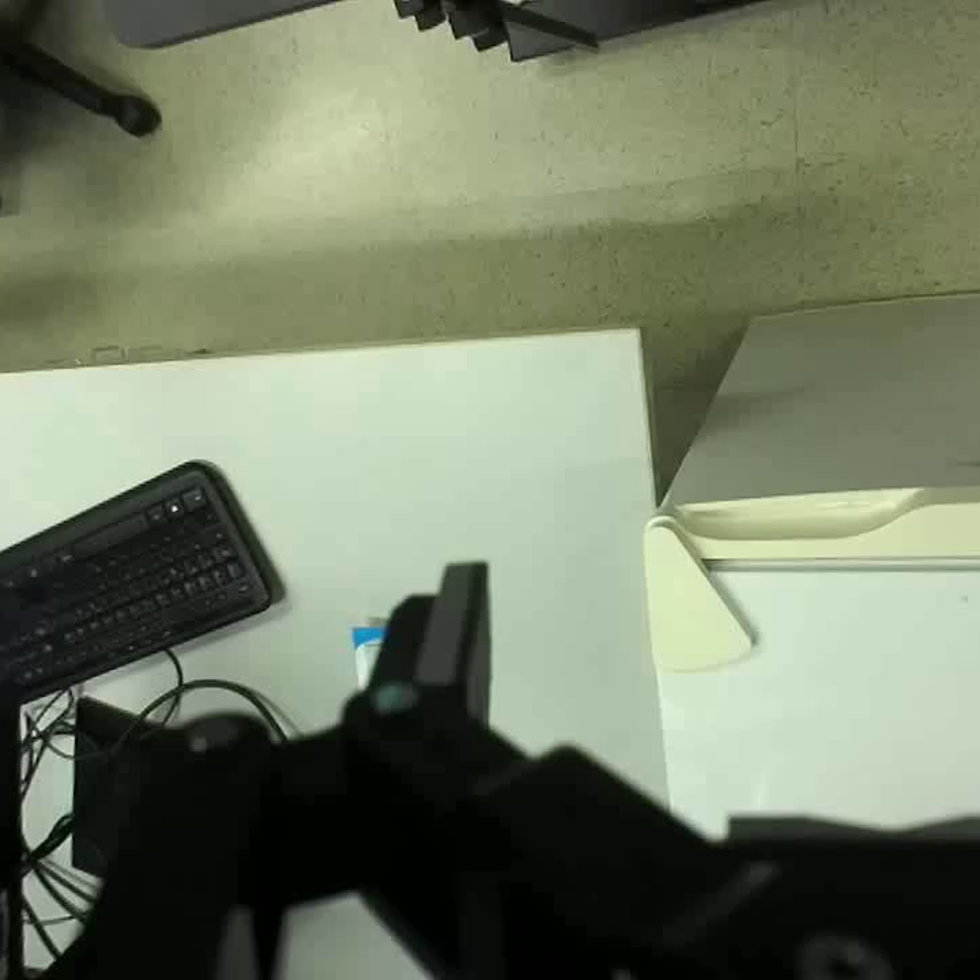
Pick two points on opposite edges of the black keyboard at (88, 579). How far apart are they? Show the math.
True size ≈ 16.6 cm
Opposite edges: (62, 523), (128, 662)
Apparent size = √((128 − 62)² + (662 − 523)²) = 154 px
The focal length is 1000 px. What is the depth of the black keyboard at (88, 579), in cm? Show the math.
Depth = focal length × true size ÷ apparent size = 1000 × 16.6 ÷ 154 = 107.8 cm
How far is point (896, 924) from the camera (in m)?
0.08
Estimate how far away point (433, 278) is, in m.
1.64
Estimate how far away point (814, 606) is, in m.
0.68
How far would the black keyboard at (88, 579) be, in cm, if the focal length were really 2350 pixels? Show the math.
Depth = focal length × true size ÷ apparent size = 2350 × 16.6 ÷ 154 = 253.3 cm
